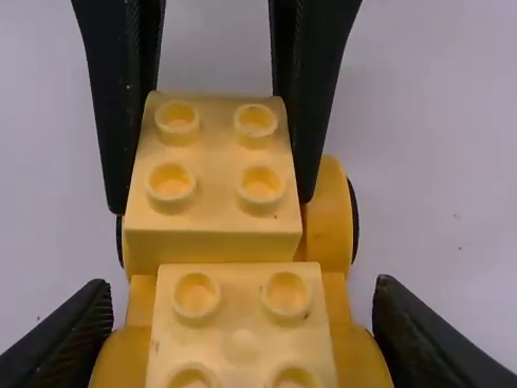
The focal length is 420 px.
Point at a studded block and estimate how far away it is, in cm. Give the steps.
Location: (240, 315)
Edges: (151, 330), (329, 330)
Span in the image = 329 - 151 = 178 px
Real span: about 3.0 cm
Distance from the camera = focal length * real span / span in the image = 420 * 3.0 / 178 = 7.1 cm
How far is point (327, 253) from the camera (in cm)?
9.4
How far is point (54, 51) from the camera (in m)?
0.187
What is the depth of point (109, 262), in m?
0.121
